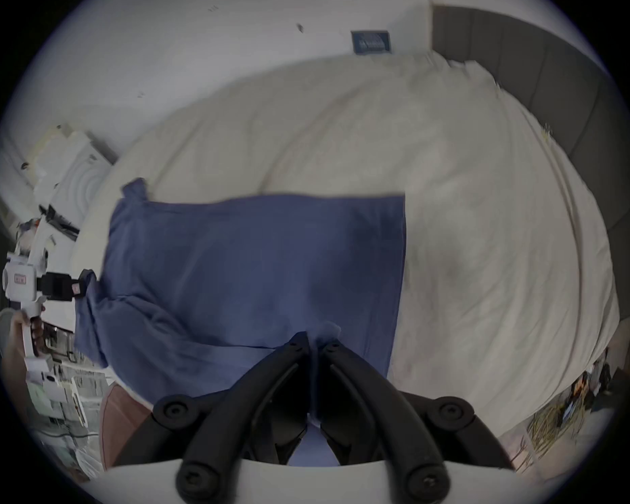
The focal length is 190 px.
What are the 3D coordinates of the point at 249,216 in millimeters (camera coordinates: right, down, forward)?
(-69, -37, 194)

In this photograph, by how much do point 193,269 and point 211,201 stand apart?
0.313ft

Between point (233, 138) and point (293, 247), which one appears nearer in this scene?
point (293, 247)

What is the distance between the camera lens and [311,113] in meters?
0.25

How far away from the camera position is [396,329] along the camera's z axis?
0.13 metres

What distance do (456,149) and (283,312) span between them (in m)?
0.27

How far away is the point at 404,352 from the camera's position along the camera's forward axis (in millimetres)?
123

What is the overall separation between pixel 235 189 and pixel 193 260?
0.10 meters

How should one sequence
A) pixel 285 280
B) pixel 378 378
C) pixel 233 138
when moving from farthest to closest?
pixel 233 138, pixel 285 280, pixel 378 378

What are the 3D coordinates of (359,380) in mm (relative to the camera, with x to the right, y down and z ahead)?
(17, 48, 60)

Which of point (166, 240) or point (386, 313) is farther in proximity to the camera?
point (166, 240)

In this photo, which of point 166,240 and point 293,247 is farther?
point 166,240

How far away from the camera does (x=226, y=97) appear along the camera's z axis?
419 mm

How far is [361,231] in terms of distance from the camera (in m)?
0.16

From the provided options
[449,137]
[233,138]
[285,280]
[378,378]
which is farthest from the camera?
[233,138]

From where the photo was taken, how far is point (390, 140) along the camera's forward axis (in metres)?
0.20

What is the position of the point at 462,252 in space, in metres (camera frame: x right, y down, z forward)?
(0.131, 0.001, 0.138)

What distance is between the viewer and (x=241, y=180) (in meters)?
0.22

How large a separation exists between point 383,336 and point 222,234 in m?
0.18

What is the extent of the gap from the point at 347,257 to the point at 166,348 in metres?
0.22

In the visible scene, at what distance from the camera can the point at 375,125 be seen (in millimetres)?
213

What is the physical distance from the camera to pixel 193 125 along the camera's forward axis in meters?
0.37

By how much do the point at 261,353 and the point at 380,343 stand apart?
96mm
